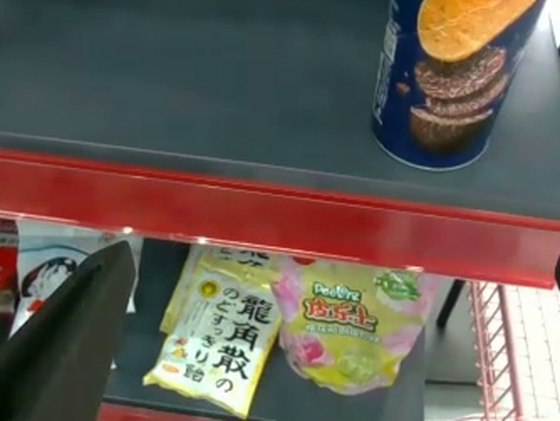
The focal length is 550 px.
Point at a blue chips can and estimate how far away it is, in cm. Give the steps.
Location: (453, 62)
Edge pixels: (381, 54), (511, 77)
Apparent size = √((511 − 381)² + (77 − 54)²) = 132 px
True size ≈ 6.2 cm
Depth = focal length × true size ÷ apparent size = 550 × 6.2 ÷ 132 = 25.8 cm
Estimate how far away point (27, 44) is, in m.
0.350
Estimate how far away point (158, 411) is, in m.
0.647
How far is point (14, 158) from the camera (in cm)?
30.0
